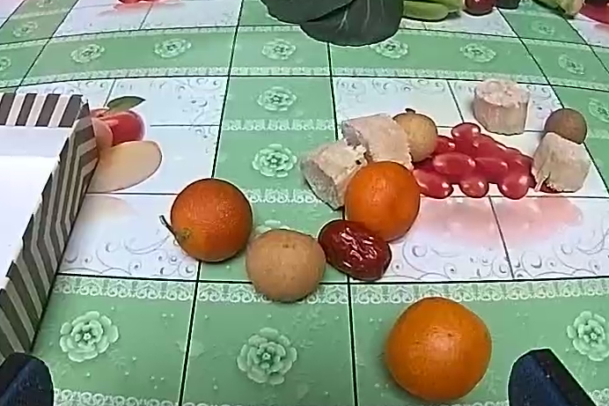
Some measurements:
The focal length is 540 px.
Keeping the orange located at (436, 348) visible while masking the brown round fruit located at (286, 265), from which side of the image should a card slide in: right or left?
Left.
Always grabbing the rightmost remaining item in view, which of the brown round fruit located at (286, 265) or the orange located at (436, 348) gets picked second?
The brown round fruit.
